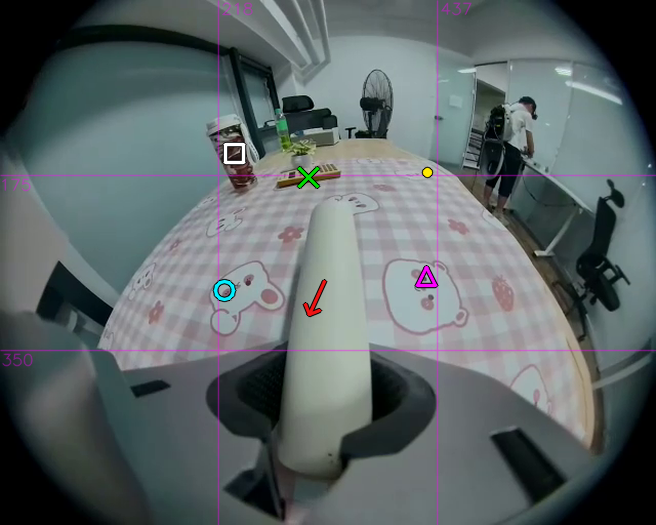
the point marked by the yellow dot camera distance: 333 millimeters.
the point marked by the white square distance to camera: 286 millimeters.
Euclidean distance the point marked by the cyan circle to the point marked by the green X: 291 millimeters.
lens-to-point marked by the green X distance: 325 millimeters.
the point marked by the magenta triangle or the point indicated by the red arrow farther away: The point marked by the magenta triangle.
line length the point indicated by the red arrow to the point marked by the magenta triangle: 129 millimeters.
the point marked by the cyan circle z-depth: 157 millimeters.
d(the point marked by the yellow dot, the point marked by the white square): 487 millimeters.
